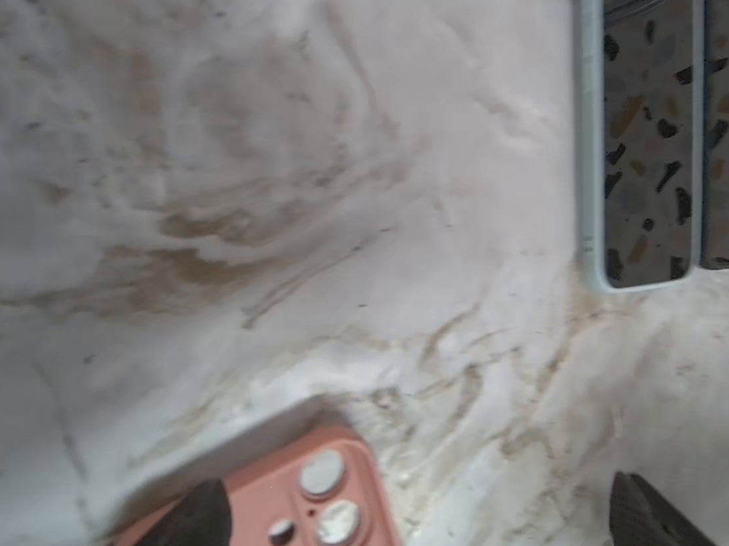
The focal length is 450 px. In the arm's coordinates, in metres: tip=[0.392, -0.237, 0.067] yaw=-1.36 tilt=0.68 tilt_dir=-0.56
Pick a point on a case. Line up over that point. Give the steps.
Case: at (318, 544)
Going straight down, the gripper lands at: (339, 432)
Offset right in the image ≈ -0.003 m
Offset up in the image ≈ -0.035 m
Image right, in the arm's axes = (cos(yaw), sin(yaw)) = (cos(-1.36), sin(-1.36)) = (0.209, -0.978)
Image up, in the arm's axes = (-sin(yaw), cos(yaw)) = (0.978, 0.209)
Move = offset right × image right + offset up × image up = -0.003 × (0.209, -0.978) + (-0.035) × (0.978, 0.209) = (-0.035, -0.004) m
New position = tip + move = (0.392, -0.237) + (-0.035, -0.004) = (0.357, -0.241) m
Length of the move = √((-0.035)² + (-0.004)²) = 0.035 m
Already lined up (within 0.02 m)? 0.035 ≥ 0.02, so no
